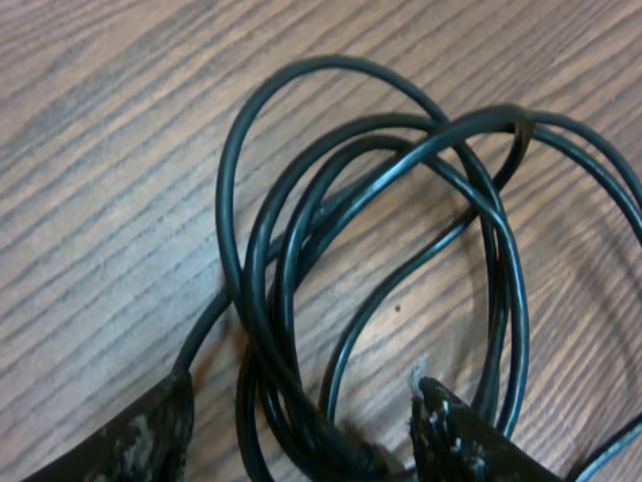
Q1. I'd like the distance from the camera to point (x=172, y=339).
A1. 14.5 centimeters.

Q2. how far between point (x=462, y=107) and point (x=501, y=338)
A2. 9.9 centimeters.

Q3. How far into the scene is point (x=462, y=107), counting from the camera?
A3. 19.1 centimeters.

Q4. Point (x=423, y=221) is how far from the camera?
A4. 17.3 centimeters.

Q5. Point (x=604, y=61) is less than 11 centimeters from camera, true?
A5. No.

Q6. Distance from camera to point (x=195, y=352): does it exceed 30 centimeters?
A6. No.

